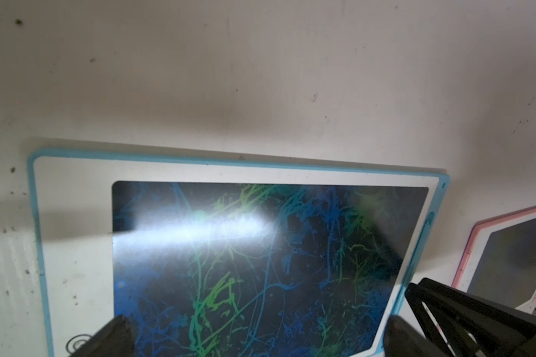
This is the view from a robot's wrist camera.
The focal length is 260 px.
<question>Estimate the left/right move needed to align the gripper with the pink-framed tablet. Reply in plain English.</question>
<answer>32.9 cm to the right or so.</answer>
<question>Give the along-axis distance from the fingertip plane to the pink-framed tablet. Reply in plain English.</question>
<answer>About 19.8 cm.</answer>
